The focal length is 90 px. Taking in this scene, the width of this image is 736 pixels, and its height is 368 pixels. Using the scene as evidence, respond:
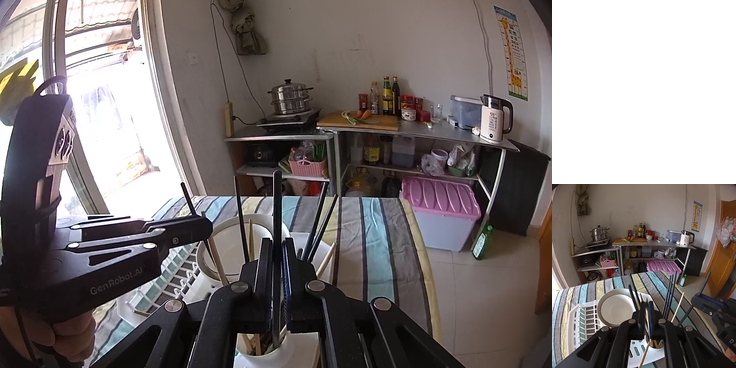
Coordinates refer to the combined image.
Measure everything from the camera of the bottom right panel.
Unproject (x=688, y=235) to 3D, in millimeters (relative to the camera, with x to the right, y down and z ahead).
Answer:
(628, -588, 1025)

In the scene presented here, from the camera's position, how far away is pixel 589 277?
125.8cm

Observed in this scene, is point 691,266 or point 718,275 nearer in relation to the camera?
point 718,275

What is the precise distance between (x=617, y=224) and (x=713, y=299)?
4.981ft

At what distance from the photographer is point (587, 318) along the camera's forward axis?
0.865 feet

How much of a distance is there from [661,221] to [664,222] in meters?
0.057

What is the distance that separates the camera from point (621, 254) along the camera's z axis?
43.14 inches

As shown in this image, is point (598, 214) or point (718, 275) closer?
point (598, 214)

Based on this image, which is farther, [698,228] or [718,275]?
[698,228]

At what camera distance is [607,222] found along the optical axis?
1.145 m

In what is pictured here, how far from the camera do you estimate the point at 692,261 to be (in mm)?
1603

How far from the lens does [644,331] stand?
68 mm

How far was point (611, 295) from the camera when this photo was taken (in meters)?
0.288

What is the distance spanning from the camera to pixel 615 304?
28.1 cm

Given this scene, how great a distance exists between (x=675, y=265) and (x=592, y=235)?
4.573 feet

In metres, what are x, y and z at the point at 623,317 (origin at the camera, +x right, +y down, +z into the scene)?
(-0.065, 0.129, 0.245)

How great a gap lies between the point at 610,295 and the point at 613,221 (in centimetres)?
136.0

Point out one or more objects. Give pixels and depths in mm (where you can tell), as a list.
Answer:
- white utensil cup (656,346): 164 mm
- pale wooden chopstick (647,319)
- striped tablecloth (576,291): 378 mm
- pink-lidded bin (663,267): 1370 mm
- dish rack (573,325)
- white bowl (616,310): 271 mm
